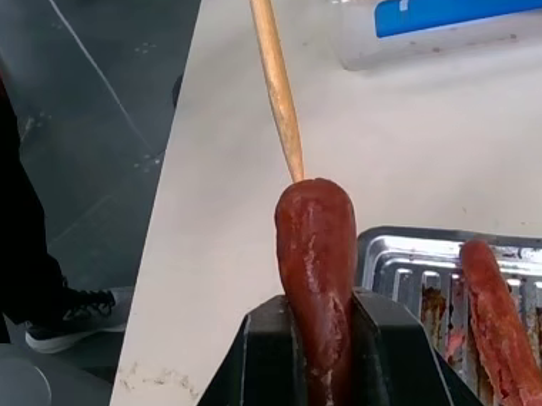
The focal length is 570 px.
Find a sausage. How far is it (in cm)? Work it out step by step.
Location: (504, 345)
Edges: (479, 353), (525, 335)
Span in the image = sqrt((525 - 479)**2 + (353 - 335)**2) = 49 px
Real span ~ 1.9 cm
Depth = focal length * real span / span in the image = 570 * 1.9 / 49 = 22.1 cm
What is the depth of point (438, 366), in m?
0.07
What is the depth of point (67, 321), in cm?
108.7
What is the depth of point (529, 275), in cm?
26.1
